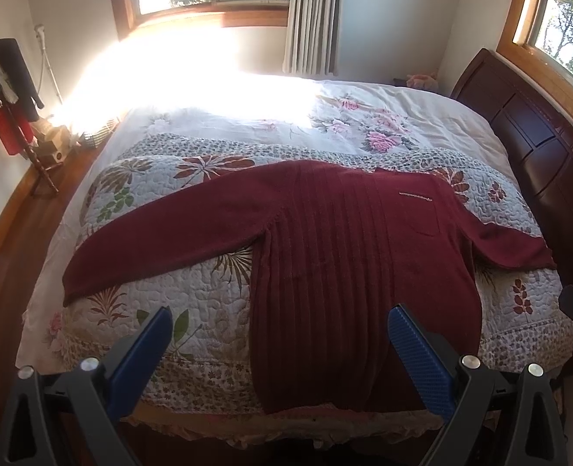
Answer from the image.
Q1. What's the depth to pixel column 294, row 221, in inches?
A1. Approximately 18.1 in.

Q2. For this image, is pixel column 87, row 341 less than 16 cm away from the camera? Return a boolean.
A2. False

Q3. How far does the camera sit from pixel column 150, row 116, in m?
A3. 1.052 m or so.

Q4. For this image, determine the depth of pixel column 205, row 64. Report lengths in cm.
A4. Its depth is about 163.2 cm.

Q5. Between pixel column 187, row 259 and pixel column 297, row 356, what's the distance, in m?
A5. It's about 0.234 m.

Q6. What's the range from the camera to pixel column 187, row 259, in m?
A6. I'd say 0.422 m.

